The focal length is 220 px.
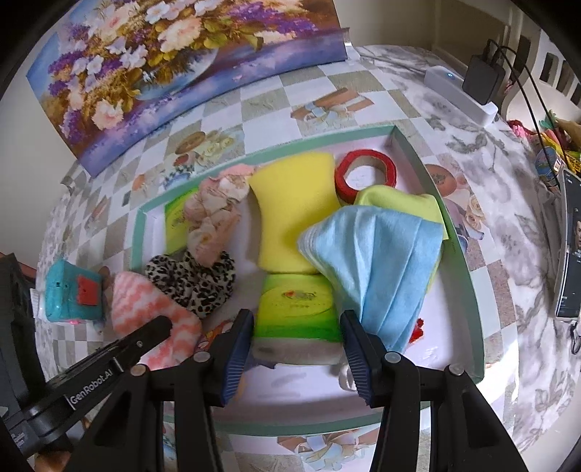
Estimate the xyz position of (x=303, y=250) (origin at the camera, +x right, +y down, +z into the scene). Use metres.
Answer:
(0.005, -0.003, 0.128)

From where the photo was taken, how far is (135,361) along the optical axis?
0.100 m

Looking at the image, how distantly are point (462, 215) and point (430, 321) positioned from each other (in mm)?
104

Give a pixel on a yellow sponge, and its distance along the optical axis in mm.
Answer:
[294,218], 160 mm

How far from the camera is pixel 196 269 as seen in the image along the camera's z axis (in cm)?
17.2

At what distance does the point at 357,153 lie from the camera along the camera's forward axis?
0.183 metres

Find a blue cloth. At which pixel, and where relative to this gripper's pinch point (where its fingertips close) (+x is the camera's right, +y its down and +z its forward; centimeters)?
(381,261), offset (4.0, -3.4, -2.9)

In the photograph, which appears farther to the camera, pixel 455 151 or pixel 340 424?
pixel 455 151

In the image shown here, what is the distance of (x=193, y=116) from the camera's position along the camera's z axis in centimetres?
29.0

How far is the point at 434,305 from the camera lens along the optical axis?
5.85 inches

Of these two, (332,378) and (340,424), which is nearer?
(340,424)

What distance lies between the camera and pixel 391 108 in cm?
21.1

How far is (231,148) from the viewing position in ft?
0.788

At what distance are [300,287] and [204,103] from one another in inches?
14.15

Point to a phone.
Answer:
[569,246]

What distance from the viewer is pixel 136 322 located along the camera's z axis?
0.136 meters

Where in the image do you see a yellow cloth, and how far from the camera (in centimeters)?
(399, 199), 11.7 centimeters

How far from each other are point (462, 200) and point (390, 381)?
0.188 meters

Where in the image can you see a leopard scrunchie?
[196, 280]

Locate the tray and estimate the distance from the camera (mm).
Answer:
[461, 261], 130 mm

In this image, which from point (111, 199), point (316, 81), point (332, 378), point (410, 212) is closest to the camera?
point (410, 212)

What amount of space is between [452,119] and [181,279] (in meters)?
0.358

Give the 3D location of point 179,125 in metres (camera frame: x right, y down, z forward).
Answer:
(-0.194, -0.220, 0.292)
